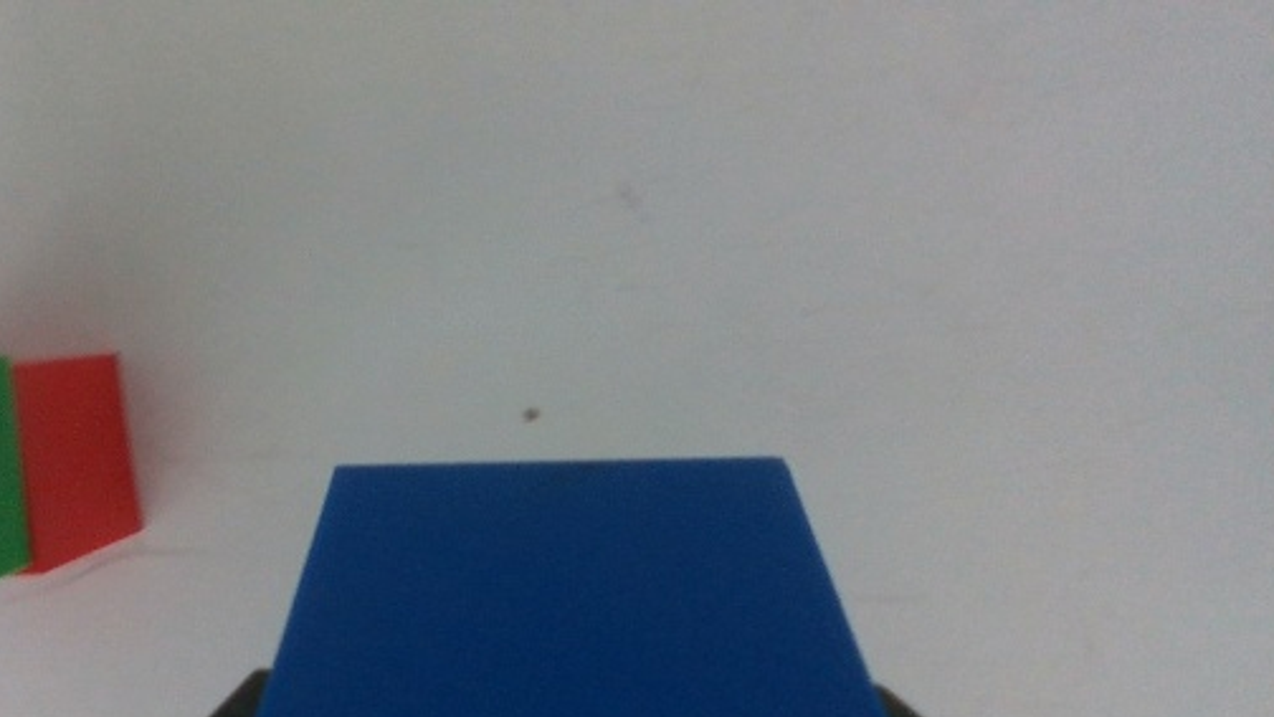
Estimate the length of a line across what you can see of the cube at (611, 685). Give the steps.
True span ≈ 5.4 cm
Edge pixels: (267, 685), (872, 685)
Apparent span = 872 − 267 = 605 px
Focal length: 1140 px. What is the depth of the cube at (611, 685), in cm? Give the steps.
Distance from the camera = focal length × true span / apparent span = 1140 × 5.4 / 605 = 10.2 cm
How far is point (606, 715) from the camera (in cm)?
9.7
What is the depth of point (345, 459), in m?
0.306
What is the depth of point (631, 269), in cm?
28.8
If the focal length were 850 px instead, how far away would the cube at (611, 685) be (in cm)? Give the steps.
Distance from the camera = focal length × true span / apparent span = 850 × 5.4 / 605 = 7.6 cm
